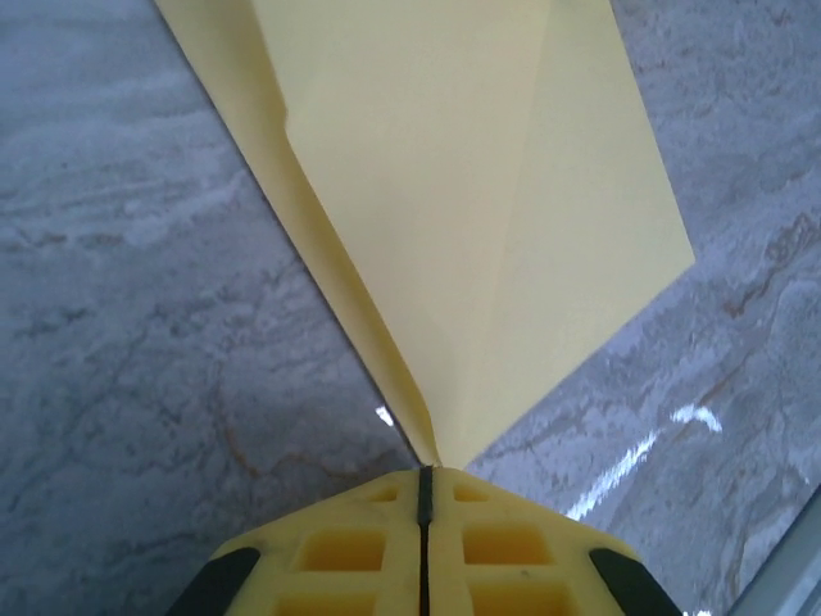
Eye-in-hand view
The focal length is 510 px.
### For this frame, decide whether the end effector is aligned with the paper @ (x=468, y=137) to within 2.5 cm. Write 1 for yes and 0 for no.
0

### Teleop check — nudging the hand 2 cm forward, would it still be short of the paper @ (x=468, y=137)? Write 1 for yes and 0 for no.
1

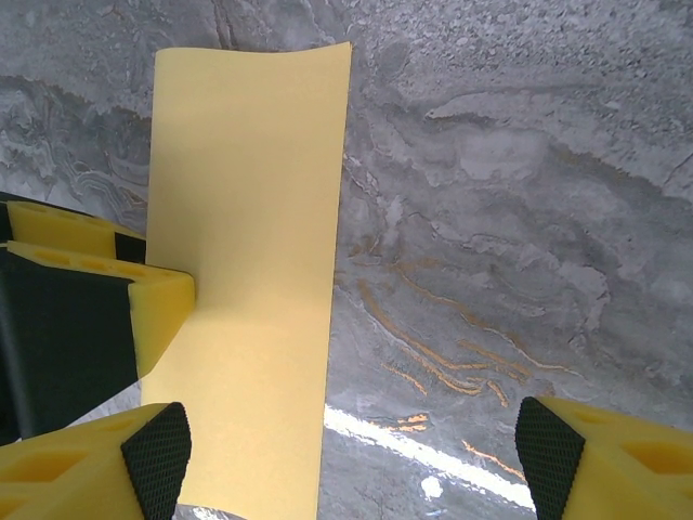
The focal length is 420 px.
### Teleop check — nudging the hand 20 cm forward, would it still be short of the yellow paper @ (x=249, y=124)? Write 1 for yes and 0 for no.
0

